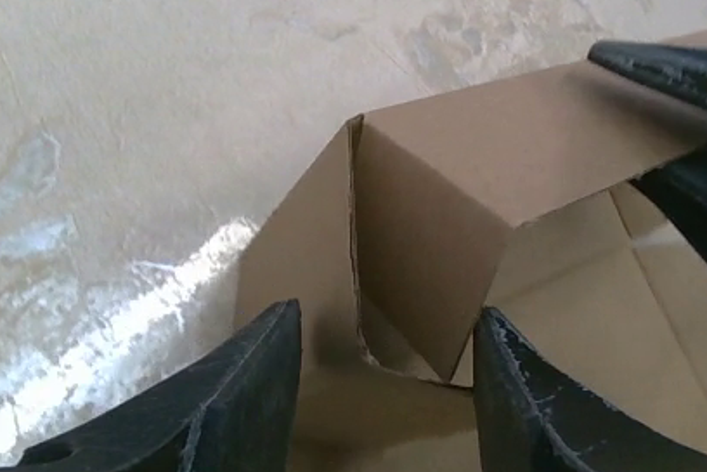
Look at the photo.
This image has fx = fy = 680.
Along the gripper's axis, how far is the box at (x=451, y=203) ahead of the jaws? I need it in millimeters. 9 mm
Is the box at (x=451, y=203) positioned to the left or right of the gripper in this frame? right
